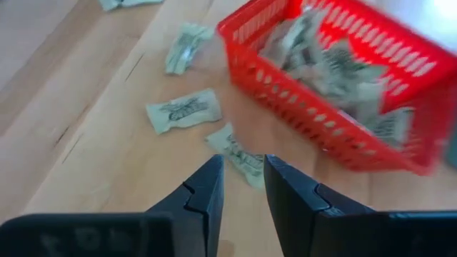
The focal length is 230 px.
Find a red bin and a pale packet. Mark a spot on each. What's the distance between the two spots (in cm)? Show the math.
Red bin: at (421, 76), depth ≈ 18.2 cm
Pale packet: at (193, 110), depth ≈ 17.6 cm
Gap in the image plane ≈ 18.1 cm
Depth gap = 18.2 - 17.6 = 0.6 cm
Distance = sqrt(gap in the image plane^2 + depth gap^2) = sqrt(18.1^2 + 0.6^2) = 18.1 cm
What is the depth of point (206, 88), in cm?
19.5
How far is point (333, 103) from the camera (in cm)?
16.3
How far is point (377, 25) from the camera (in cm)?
18.1
